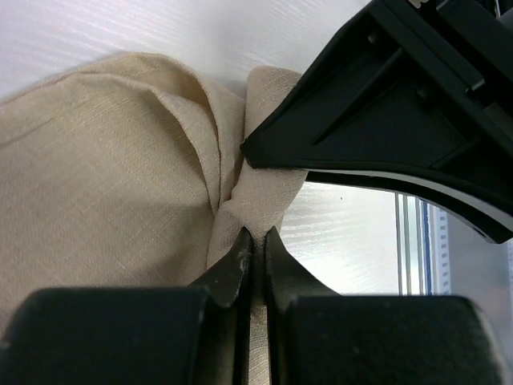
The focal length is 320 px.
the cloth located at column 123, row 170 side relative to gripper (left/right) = left
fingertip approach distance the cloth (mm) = 8
